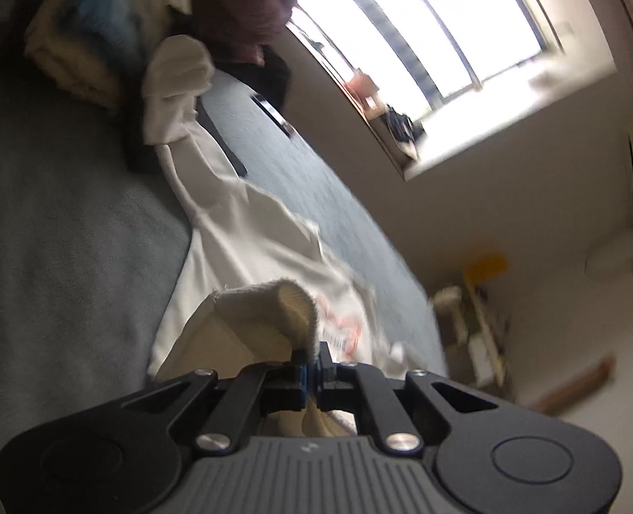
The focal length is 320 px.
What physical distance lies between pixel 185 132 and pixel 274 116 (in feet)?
1.671

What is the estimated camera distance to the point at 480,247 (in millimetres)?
1940

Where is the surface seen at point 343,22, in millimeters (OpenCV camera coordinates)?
(202, -1637, 1805)

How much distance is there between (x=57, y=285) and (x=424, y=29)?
2.519 meters

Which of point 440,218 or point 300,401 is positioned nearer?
point 300,401

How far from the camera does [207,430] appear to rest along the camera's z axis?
0.206 feet

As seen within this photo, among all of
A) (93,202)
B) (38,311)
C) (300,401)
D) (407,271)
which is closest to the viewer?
(300,401)

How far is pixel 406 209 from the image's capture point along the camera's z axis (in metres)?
1.832

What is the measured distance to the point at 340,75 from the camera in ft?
5.983

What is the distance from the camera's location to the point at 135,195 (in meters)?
0.309

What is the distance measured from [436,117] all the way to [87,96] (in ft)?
7.593

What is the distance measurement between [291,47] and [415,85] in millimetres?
1134

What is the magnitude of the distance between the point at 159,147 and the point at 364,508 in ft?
1.289

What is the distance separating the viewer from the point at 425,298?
1276 mm

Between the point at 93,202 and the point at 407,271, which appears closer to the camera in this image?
the point at 93,202

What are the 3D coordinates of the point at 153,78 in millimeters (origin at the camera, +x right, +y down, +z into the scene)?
(-189, -215, 305)

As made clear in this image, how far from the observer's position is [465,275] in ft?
6.500

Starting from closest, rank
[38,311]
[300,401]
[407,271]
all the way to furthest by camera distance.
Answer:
1. [300,401]
2. [38,311]
3. [407,271]

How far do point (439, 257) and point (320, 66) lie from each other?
4.448 feet

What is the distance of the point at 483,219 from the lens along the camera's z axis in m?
1.830

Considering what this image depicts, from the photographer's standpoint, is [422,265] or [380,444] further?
[422,265]

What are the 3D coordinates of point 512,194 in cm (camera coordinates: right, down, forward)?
(121.9, -40.5, 171.6)

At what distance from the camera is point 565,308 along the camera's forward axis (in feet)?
5.870
